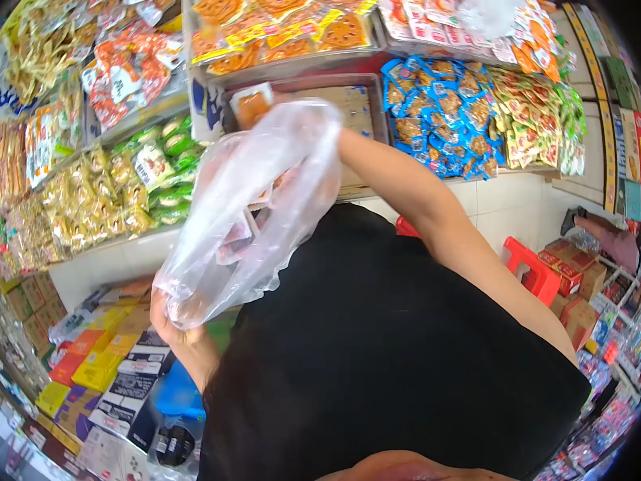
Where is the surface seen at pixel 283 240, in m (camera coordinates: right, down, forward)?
(-0.038, 0.000, 0.250)

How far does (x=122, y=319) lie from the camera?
0.99 m

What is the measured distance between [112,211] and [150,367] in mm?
568

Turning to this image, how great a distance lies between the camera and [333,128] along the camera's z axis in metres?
0.25

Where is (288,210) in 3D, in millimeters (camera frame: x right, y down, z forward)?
(-33, -31, 253)

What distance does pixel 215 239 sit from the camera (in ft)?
0.67

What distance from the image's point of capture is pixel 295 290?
194.2cm

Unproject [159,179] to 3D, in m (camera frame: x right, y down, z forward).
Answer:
(-0.331, -0.129, 0.421)

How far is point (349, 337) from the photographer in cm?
201.8

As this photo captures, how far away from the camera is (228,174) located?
0.22m

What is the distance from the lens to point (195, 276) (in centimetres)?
19.2

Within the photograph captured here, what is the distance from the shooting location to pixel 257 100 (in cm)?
36.8

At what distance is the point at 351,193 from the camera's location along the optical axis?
48.9 centimetres
